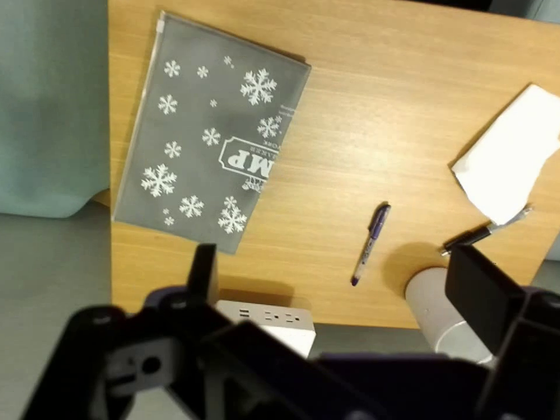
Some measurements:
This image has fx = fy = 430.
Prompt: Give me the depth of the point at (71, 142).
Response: 0.766 meters

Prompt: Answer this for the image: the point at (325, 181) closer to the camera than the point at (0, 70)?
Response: Yes

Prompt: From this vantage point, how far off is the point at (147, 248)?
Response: 0.586 meters

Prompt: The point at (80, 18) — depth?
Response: 0.660 meters

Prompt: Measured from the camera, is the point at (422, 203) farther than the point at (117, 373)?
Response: Yes

